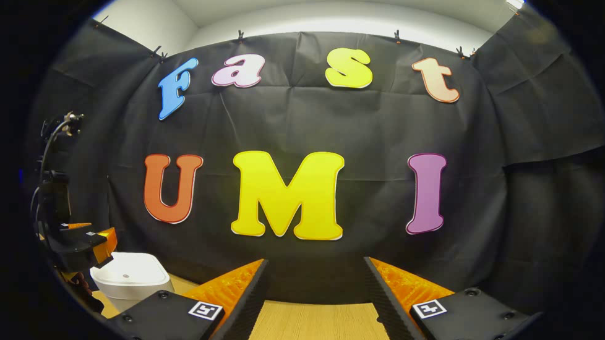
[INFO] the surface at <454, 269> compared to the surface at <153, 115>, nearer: the surface at <454, 269>
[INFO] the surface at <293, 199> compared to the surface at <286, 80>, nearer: the surface at <293, 199>
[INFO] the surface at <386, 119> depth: 65.2 cm
